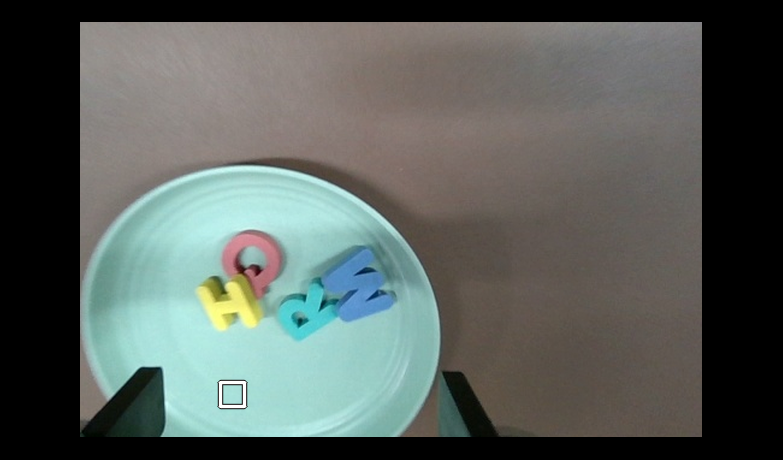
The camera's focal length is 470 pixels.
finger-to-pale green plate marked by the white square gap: 15 cm
